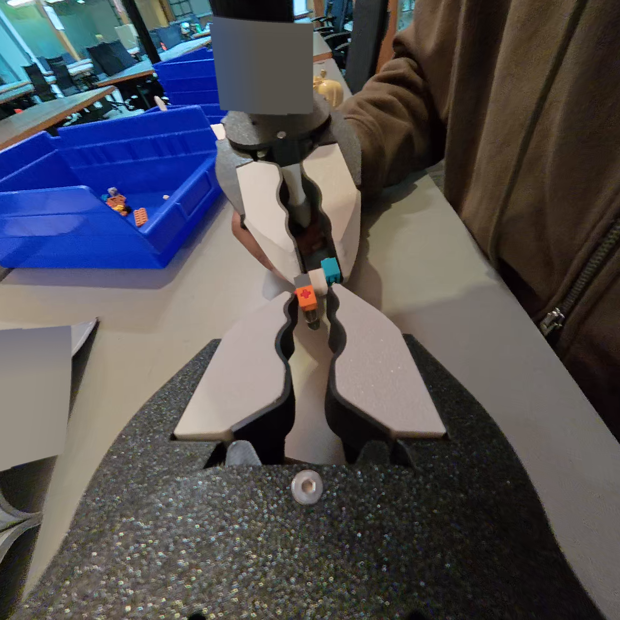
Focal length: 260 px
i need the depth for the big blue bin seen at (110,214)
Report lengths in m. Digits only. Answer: 0.233
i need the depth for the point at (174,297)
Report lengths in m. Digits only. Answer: 0.264
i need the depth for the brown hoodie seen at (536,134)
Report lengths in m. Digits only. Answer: 0.156
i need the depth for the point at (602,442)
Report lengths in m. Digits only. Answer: 0.135
